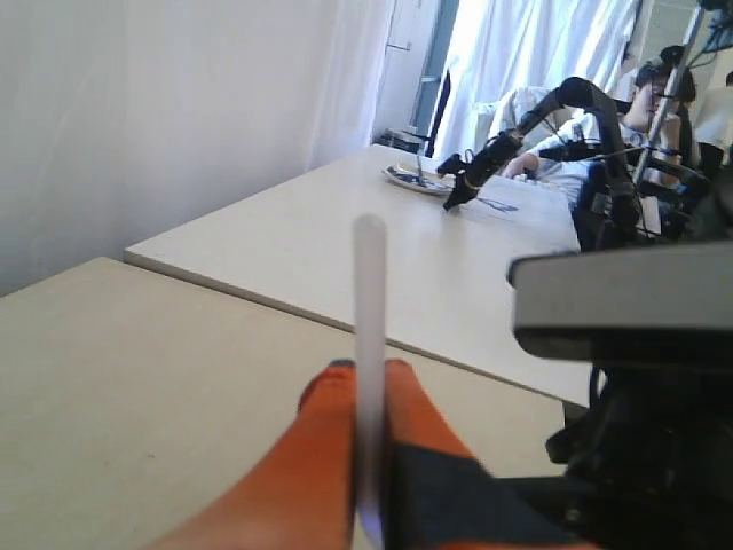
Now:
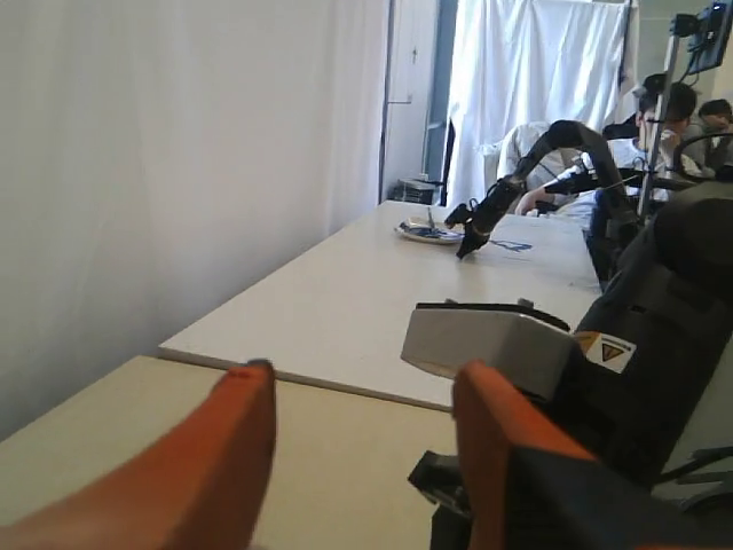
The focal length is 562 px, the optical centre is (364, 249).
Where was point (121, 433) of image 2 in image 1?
[76, 332]
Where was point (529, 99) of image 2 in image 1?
[531, 63]
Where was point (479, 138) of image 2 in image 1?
[475, 95]
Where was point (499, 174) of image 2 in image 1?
[493, 134]
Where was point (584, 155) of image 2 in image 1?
[588, 120]
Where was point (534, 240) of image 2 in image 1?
[520, 203]
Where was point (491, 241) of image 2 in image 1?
[478, 198]
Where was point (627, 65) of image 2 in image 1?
[634, 43]
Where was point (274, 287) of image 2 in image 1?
[252, 209]
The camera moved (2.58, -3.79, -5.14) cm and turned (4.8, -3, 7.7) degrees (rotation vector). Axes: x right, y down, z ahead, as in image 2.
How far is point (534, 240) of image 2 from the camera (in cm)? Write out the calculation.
Same point in image 1: (520, 203)
Lens distortion: small
With the camera's turn undone = (520, 203) rotated by (-4.8, 3, -7.7) degrees = (547, 227)
Parallax in x = 547 - 534 = 13 px
Pixels from centre = 547 - 364 = 183 px
Depth = (focal length · move right - pixels from centre · move ahead) / parallax = (562 · 2.58 - 183 · (-5.14)) / 13 = (1449.96 - (-940.62)) / 13 = 2390.58 / 13 = 183.9 cm
